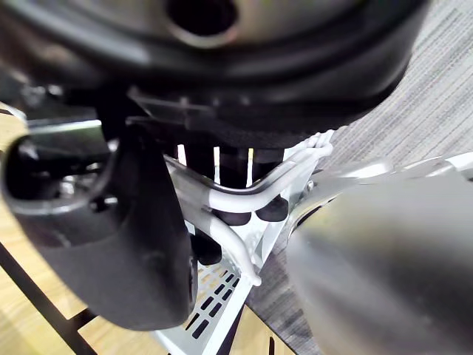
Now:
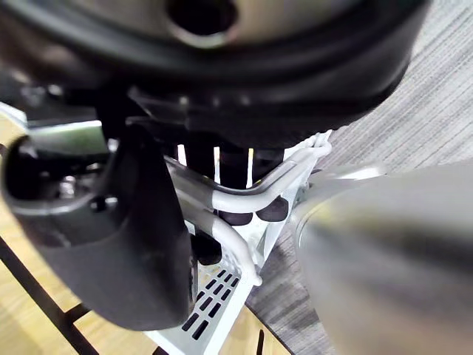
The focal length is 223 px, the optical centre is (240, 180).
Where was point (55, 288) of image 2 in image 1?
[57, 293]
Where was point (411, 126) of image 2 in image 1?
[409, 123]
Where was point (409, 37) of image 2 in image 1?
on the gripper
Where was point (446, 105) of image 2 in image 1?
[441, 101]
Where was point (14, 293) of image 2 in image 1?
[14, 299]
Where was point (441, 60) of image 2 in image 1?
[434, 58]
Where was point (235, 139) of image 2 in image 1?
on the gripper
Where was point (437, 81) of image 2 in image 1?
[431, 79]
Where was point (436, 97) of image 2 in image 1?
[431, 94]
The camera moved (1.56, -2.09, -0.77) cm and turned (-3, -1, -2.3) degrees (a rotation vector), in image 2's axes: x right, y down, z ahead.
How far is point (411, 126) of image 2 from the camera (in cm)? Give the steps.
Same point in image 1: (409, 123)
Lens distortion: small
Without the rotation = (409, 123) rotated by (3, 1, 2.3) degrees = (420, 117)
Parallax in x = 420 - 411 = 9 px, too small to triangulate
Depth by eye ≈ 56.0 cm
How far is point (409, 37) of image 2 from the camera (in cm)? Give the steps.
Same point in image 1: it moves with the camera, so can't triangulate
Depth by eye ≈ 4.9 cm
